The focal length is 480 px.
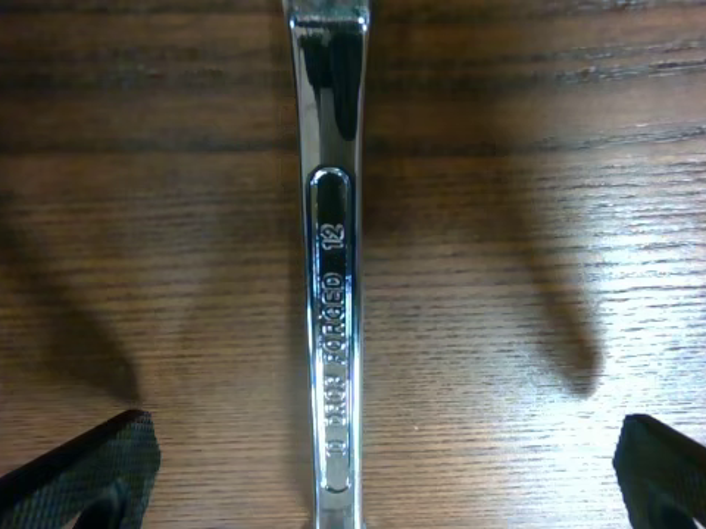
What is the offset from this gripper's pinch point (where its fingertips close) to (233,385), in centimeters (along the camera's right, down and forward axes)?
(-3.2, -0.8, 1.1)

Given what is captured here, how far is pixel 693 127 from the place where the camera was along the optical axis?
0.07 metres

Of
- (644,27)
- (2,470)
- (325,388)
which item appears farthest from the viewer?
(2,470)

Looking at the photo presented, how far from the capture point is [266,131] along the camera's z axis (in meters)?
0.08

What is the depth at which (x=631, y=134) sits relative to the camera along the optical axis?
3.02 inches

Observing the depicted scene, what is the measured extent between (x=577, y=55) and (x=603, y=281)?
42 millimetres

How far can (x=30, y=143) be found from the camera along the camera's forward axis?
0.08 metres

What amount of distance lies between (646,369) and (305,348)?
0.241ft

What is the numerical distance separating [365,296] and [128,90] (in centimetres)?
5.4

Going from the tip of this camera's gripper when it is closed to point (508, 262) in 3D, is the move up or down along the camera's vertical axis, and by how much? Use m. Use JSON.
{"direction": "up", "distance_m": 0.035}

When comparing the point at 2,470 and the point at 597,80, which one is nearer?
the point at 597,80

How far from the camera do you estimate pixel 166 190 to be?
0.282 feet

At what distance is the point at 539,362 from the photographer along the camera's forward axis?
99 mm

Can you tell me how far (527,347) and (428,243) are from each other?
0.03 meters

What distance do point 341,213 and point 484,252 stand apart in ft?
0.09

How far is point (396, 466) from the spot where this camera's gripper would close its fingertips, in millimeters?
25

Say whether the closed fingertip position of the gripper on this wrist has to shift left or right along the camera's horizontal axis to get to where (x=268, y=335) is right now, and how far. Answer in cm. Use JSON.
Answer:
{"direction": "left", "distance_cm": 2.3}

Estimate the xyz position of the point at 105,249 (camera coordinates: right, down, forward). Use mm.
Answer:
(-46, -3, 92)

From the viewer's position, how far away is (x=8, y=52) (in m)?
0.08

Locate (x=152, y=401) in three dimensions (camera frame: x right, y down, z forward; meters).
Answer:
(-0.044, 0.031, 0.109)

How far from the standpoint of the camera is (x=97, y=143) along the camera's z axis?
83 mm

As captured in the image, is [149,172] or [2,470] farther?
[2,470]

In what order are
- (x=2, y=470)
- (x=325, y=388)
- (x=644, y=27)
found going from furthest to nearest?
(x=2, y=470)
(x=325, y=388)
(x=644, y=27)

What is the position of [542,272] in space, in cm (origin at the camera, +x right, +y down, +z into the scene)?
(3.6, 0.2, 8.9)

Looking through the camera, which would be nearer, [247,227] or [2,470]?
[247,227]

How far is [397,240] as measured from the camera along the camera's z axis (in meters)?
0.09

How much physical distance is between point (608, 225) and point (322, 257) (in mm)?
52
